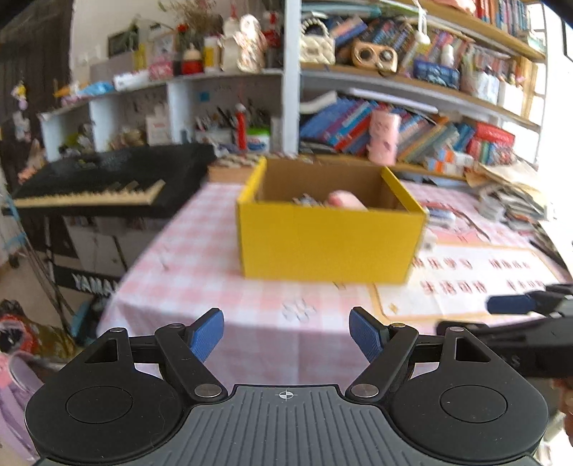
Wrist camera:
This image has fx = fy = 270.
Point x=272, y=210 has a depth from the camera of 30.9 cm.
Checking point x=289, y=99 against point x=126, y=324, the one with less depth is point x=126, y=324.
Measured point to point, point x=272, y=210 and point x=289, y=99 are 52.5 cm apart.
